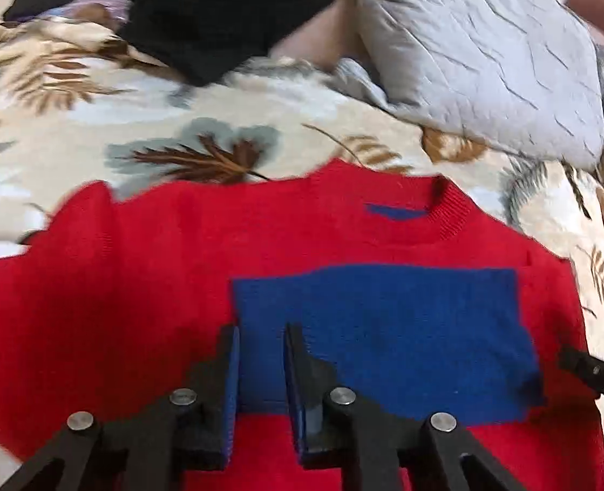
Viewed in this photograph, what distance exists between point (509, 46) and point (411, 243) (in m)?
0.36

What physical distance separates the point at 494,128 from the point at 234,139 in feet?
1.09

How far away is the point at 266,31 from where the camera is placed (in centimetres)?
37.1

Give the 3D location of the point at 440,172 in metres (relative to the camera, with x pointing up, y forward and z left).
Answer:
(0.078, 0.330, -0.151)

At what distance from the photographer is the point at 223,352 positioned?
99mm

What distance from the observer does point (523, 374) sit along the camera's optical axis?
0.18 m

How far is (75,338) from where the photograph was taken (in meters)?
0.12

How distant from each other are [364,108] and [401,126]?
4.7cm

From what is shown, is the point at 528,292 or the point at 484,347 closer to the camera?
the point at 484,347

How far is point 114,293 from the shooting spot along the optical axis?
0.457 feet

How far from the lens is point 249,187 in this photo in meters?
0.23

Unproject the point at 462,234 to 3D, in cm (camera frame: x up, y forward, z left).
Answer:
(1.0, 26.7, -14.2)

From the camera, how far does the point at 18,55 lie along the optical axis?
0.26m

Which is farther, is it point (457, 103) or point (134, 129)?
point (457, 103)

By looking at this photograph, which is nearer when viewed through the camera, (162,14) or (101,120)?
(101,120)

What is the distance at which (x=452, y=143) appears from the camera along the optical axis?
370 mm

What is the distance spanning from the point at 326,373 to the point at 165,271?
10.7cm

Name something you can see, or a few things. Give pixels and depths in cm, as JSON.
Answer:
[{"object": "leaf blanket", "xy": [54, 136], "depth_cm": 22.4}, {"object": "grey pillow", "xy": [475, 55], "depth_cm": 32.1}, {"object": "red sweater", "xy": [130, 303], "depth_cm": 14.4}]
